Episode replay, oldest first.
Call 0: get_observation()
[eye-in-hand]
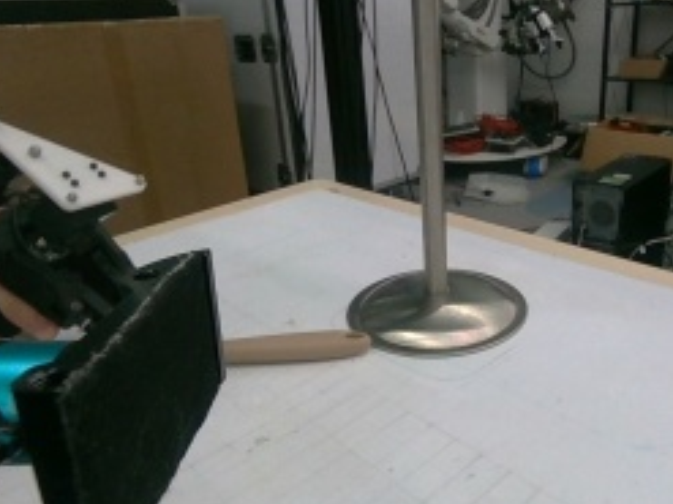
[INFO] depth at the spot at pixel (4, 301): 16 inches
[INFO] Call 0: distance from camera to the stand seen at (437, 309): 19 inches
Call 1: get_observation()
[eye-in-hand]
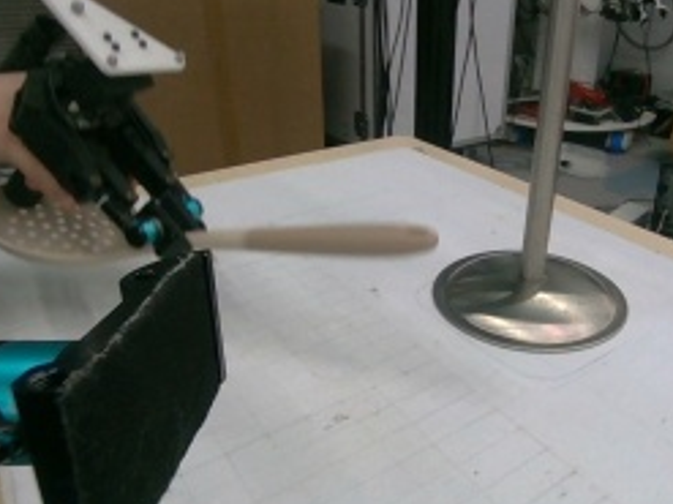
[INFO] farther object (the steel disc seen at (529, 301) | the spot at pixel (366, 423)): the steel disc seen at (529, 301)
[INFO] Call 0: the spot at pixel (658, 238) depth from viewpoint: 71 inches
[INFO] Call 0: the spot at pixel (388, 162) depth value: 90 inches
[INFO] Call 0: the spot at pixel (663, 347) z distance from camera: 16 inches
